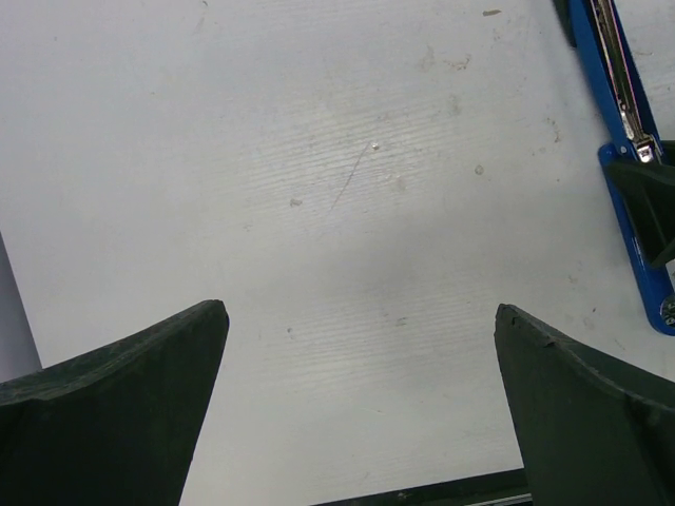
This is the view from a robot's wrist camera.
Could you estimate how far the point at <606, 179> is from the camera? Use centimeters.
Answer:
Looks like 31.7 cm.
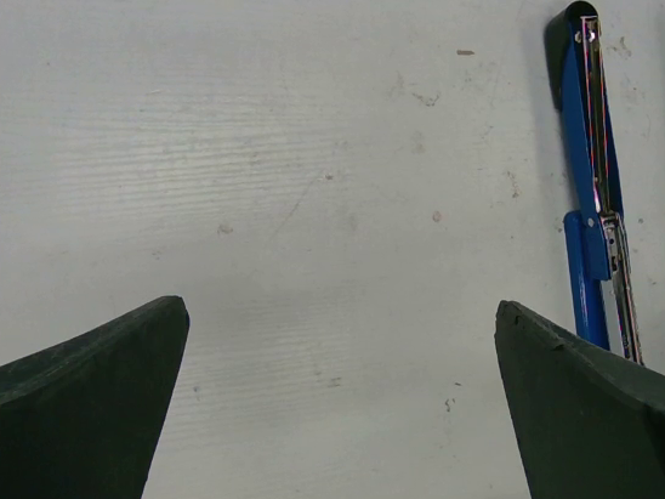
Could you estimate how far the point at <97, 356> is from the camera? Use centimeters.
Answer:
Looks like 10.2 cm.
